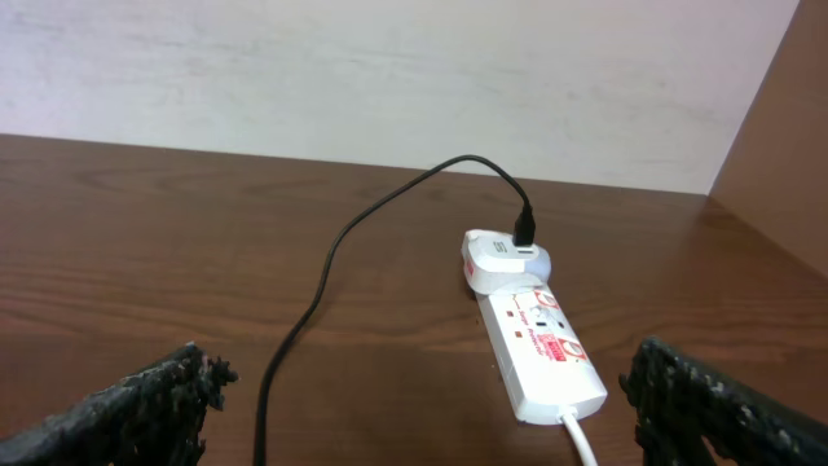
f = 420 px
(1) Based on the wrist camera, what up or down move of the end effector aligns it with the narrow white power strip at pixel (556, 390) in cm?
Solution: down 13.9
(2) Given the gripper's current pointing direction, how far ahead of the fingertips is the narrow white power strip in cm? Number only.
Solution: 13.7
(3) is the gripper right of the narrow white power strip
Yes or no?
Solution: no
